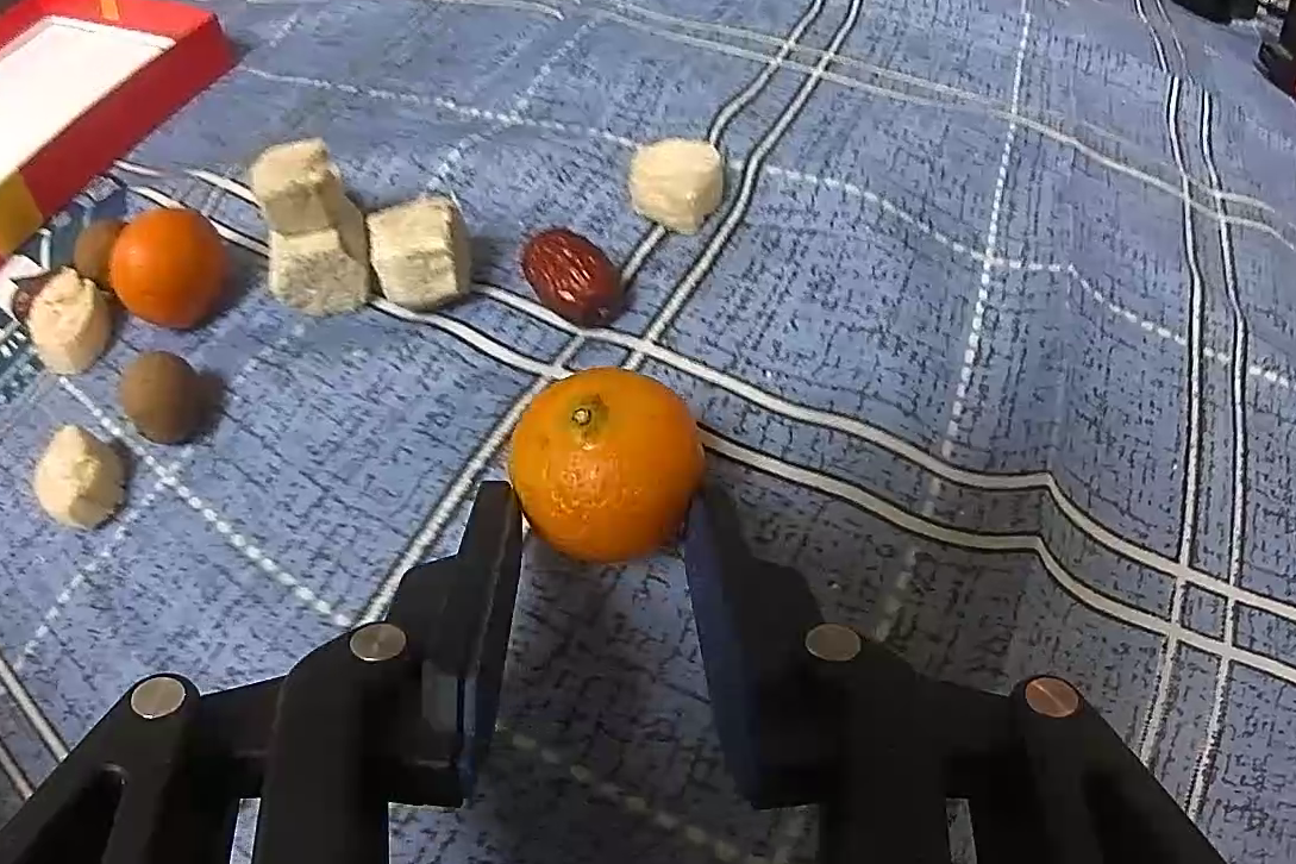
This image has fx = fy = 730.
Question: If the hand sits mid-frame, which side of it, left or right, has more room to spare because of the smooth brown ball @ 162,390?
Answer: right

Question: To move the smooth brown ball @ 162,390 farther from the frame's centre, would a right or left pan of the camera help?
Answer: right

